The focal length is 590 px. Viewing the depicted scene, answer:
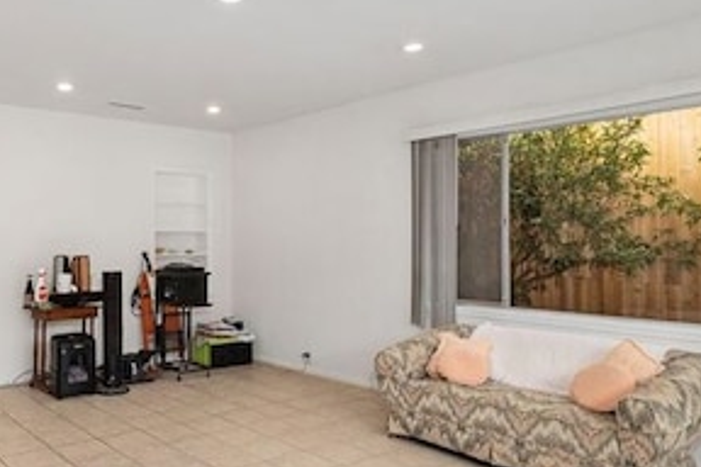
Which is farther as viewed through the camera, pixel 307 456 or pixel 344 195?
pixel 344 195

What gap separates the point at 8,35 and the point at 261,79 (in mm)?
2007

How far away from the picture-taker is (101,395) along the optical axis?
4.87 m

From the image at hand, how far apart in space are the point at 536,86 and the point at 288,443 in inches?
121

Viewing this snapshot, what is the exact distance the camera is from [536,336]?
439 cm

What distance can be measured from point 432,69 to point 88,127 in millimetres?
3307

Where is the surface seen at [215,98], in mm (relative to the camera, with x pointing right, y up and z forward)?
(-1276, 1241, 5296)

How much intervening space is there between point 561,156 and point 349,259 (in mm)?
1999

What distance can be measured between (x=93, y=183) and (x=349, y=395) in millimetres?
3228

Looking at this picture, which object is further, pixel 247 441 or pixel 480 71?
pixel 480 71

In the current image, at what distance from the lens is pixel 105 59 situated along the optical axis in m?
3.96

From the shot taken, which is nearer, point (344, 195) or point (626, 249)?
point (626, 249)

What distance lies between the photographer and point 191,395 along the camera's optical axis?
508cm

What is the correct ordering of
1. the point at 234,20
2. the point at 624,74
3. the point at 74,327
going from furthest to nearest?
the point at 74,327 → the point at 624,74 → the point at 234,20

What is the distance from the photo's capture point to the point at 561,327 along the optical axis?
15.4 ft

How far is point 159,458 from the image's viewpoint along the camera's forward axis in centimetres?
354

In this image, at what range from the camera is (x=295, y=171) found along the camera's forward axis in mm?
6309

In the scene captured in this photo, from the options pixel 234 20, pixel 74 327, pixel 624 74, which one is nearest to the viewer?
pixel 234 20

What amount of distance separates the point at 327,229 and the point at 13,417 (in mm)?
3343

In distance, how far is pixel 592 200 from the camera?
4.71 metres

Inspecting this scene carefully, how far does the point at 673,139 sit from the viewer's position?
439 cm

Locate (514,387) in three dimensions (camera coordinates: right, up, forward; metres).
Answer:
(0.96, -0.98, 4.16)

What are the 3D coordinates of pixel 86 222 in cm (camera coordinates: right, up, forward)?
(-270, 11, 557)
